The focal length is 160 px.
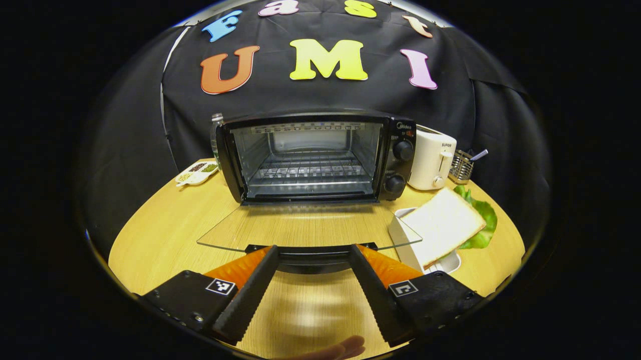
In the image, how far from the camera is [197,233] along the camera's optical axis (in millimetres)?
238

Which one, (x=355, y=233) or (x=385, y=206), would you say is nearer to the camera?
(x=355, y=233)

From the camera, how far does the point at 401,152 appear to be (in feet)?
0.745

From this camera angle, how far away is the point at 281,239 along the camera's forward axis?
0.243 metres

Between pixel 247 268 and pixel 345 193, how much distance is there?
230 millimetres

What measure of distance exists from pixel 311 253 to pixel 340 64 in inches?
29.41

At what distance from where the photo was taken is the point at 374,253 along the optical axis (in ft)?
0.403

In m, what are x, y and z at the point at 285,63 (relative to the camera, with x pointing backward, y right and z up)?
(-0.485, -0.140, 0.572)

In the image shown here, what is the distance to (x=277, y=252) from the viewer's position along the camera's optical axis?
0.138 m

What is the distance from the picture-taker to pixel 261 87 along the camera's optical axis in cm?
53.0

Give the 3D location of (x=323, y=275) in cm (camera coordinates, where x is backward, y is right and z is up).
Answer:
(-18.5, 0.7, -14.5)

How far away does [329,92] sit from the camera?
0.560 metres

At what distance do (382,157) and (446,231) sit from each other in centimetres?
16.9

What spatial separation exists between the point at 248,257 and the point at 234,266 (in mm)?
19

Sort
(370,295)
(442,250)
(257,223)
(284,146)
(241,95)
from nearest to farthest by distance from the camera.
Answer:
1. (370,295)
2. (442,250)
3. (257,223)
4. (284,146)
5. (241,95)

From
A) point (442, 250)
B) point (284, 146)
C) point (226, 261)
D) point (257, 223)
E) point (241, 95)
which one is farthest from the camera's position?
point (241, 95)

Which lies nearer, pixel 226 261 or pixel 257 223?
pixel 226 261

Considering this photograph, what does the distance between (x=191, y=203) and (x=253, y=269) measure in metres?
0.365

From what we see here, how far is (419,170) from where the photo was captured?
1.035 feet

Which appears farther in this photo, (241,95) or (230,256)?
(241,95)

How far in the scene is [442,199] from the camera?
0.183 m

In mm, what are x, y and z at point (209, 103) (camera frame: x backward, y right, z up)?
(-526, -507, 418)

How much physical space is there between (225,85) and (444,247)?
899mm
